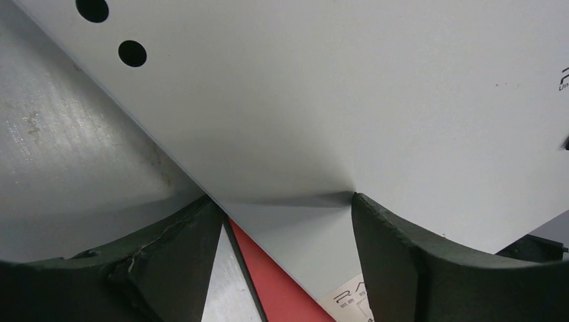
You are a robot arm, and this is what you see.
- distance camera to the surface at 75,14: 8 cm.
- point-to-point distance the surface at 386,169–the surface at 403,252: 7 cm.
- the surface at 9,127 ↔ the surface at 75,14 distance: 4 cm.
